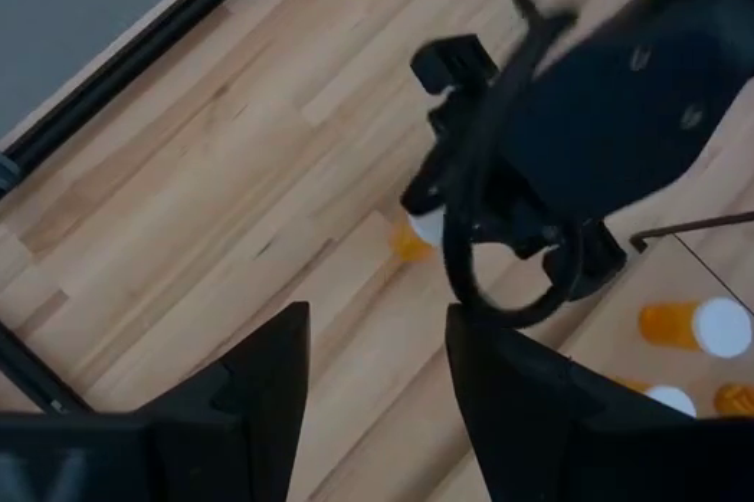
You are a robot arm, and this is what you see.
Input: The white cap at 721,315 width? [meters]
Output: 0.045 m
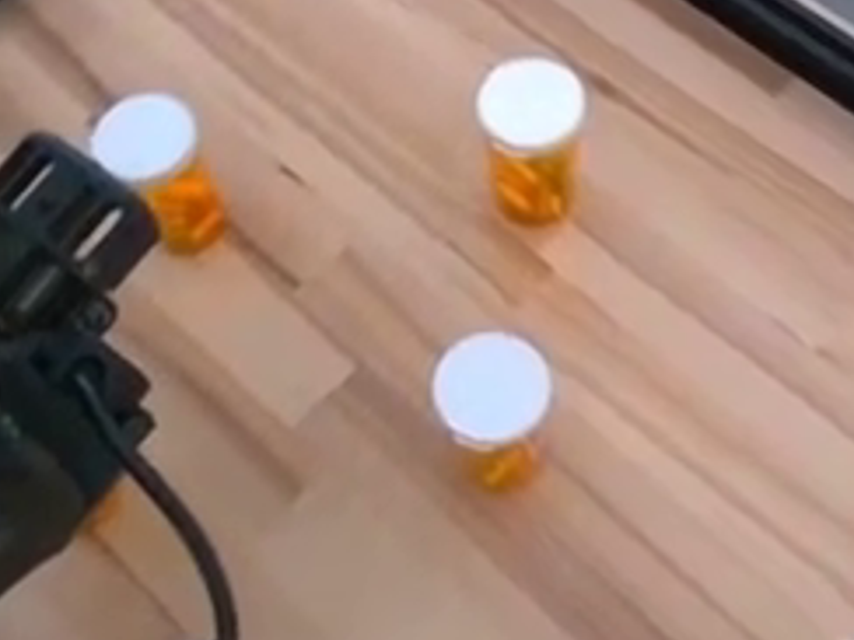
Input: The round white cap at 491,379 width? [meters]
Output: 0.045 m
